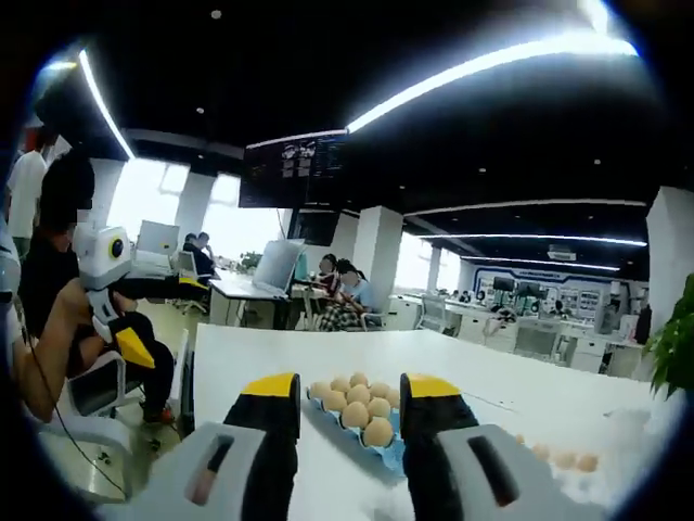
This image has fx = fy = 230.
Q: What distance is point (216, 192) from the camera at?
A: 407 cm
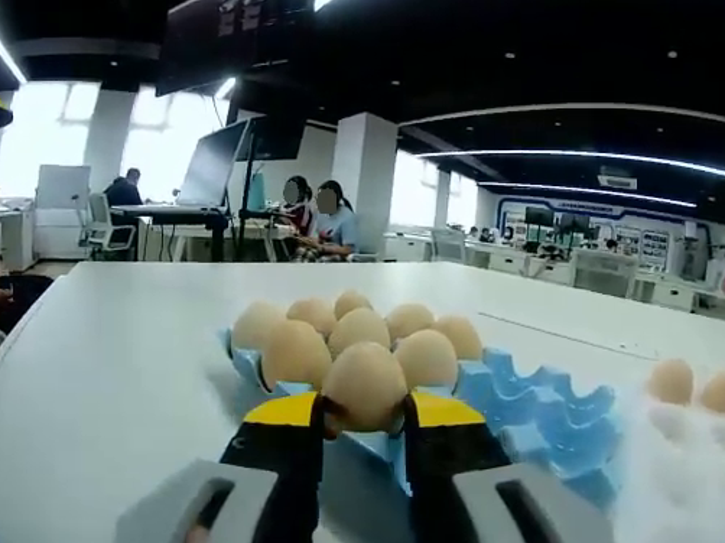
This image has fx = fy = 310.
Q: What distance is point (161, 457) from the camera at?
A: 11 cm
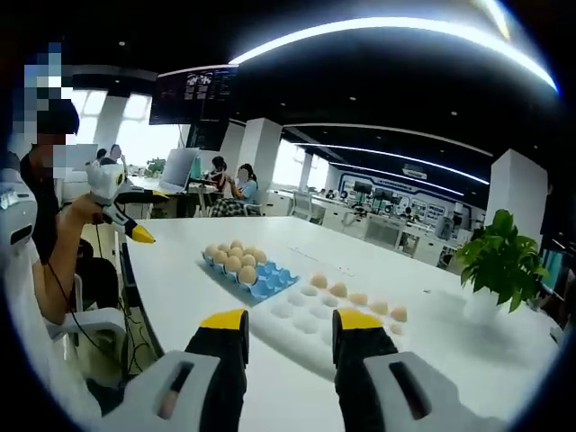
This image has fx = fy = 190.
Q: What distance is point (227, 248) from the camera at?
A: 50 cm
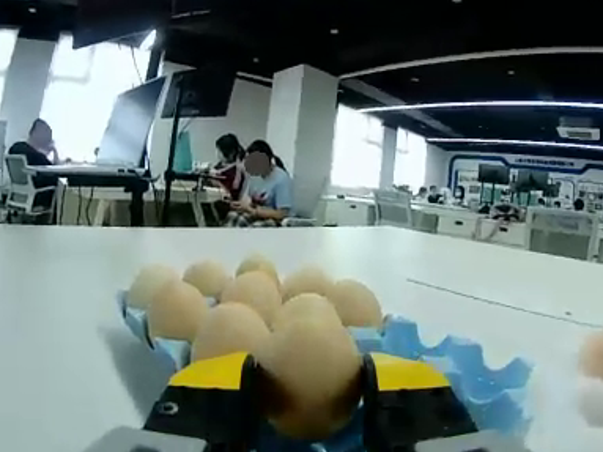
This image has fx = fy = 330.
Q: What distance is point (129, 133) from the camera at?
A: 75 cm
